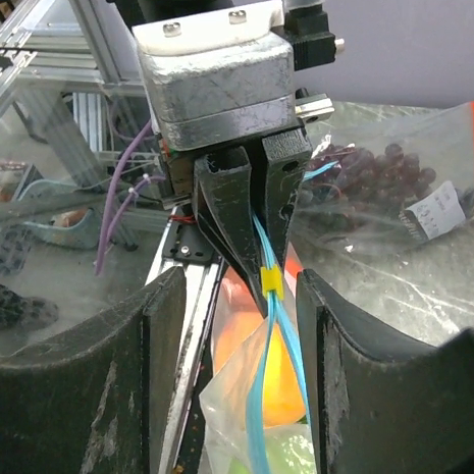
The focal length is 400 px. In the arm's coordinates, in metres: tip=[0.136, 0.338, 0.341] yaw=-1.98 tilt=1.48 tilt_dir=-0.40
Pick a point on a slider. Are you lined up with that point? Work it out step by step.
Slider: pixel (272, 281)
Going straight down, the gripper lands at: (269, 418)
Gap right in the picture ≈ 0.009 m
Gap up in the picture ≈ 0.008 m
Picture right, in the arm's axes = (cos(yaw), sin(yaw)) = (cos(-1.98), sin(-1.98)) = (-0.398, -0.917)
Picture up, in the arm's axes = (-sin(yaw), cos(yaw)) = (0.917, -0.398)
Move = gap right × picture right + gap up × picture up = 0.009 × (-0.398, -0.917) + 0.008 × (0.917, -0.398) = (0.004, -0.011) m
Goal = tip + move = (0.136, 0.338) + (0.004, -0.011) = (0.140, 0.327) m
Length of the move = √(0.004² + (-0.011)²) = 0.012 m
Lined up (within 0.02 m)? 0.012 < 0.02, so yes
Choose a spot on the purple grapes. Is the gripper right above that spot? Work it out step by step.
Purple grapes: pixel (370, 174)
Going straight down, the gripper lands at: (269, 418)
Gap right in the picture ≈ 0.118 m
Gap up in the picture ≈ 0.226 m
Picture right, in the arm's axes = (cos(yaw), sin(yaw)) = (cos(-1.98), sin(-1.98)) = (-0.398, -0.917)
Picture up, in the arm's axes = (-sin(yaw), cos(yaw)) = (0.917, -0.398)
Move = gap right × picture right + gap up × picture up = 0.118 × (-0.398, -0.917) + 0.226 × (0.917, -0.398) = (0.160, -0.198) m
Goal = tip + move = (0.136, 0.338) + (0.160, -0.198) = (0.296, 0.140) m
Length of the move = √(0.160² + (-0.198)²) = 0.255 m
Lined up (within 0.02 m)? 0.255 ≥ 0.02, so no
